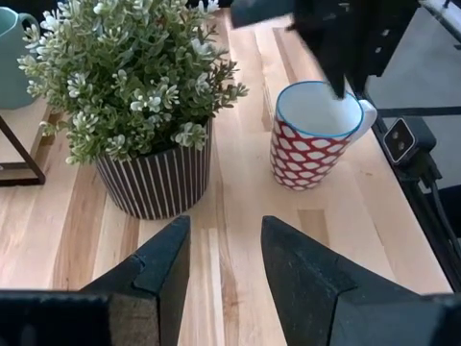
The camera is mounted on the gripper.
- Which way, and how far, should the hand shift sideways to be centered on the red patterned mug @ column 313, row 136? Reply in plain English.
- The side offset from the fingertips to the red patterned mug @ column 313, row 136 works out to 0.092 meters right.
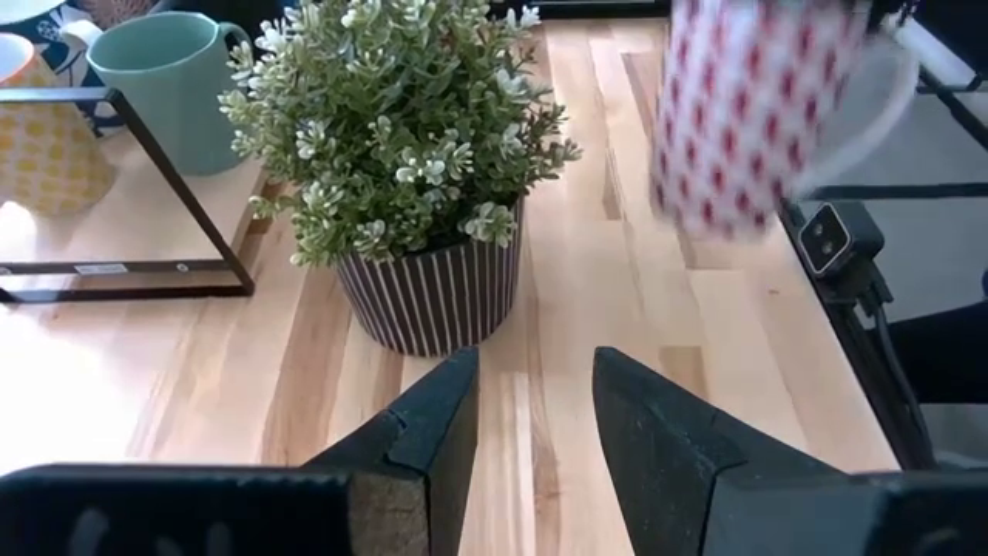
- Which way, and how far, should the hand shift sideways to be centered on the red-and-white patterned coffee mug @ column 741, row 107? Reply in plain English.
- The side offset from the fingertips to the red-and-white patterned coffee mug @ column 741, row 107 works out to 0.098 meters right.
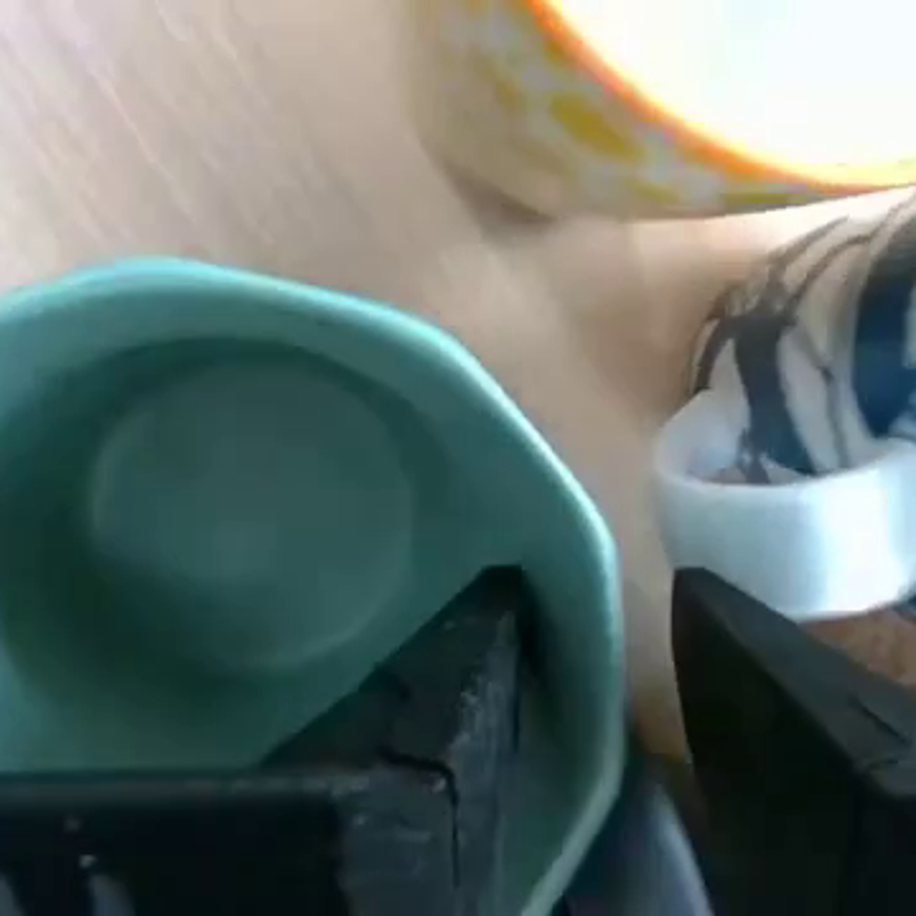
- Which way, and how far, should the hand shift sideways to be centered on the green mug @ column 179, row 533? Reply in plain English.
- The side offset from the fingertips to the green mug @ column 179, row 533 works out to 0.075 meters left.
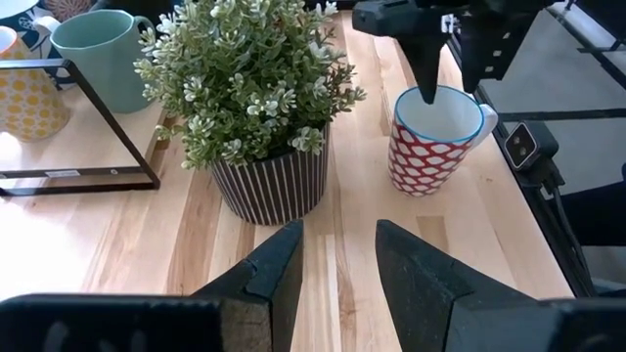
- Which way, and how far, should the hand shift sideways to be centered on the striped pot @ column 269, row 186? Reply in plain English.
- The side offset from the fingertips to the striped pot @ column 269, row 186 works out to 0.053 meters left.
